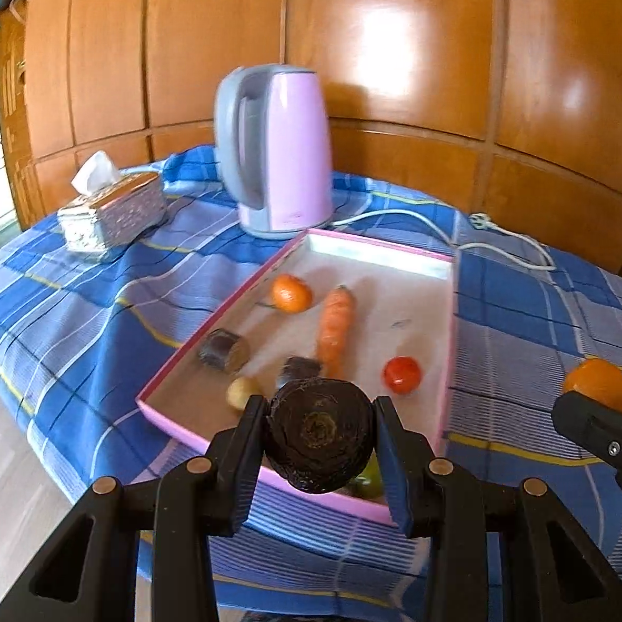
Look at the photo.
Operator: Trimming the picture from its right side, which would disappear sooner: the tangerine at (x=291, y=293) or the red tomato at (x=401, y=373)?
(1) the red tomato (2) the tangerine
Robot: (1) the red tomato
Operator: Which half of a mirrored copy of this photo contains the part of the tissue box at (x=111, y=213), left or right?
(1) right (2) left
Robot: (1) right
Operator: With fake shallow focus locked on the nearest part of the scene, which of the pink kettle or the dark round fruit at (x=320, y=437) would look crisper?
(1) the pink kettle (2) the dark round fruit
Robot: (2) the dark round fruit
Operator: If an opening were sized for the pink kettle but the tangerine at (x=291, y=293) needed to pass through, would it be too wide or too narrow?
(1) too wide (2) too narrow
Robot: (1) too wide
